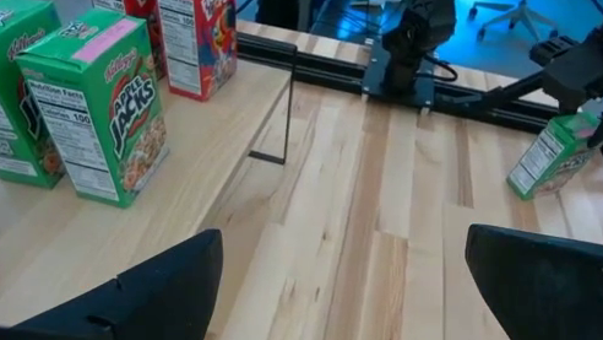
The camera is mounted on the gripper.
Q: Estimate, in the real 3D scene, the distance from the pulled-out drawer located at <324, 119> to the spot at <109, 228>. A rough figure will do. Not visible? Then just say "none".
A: none
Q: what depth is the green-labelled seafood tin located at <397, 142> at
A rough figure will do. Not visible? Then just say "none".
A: none
Q: I want to know how far the shelf board located at <156, 235> is from the camera. A rough figure will do. Not visible? Then just say "none".
A: 0.29 metres.
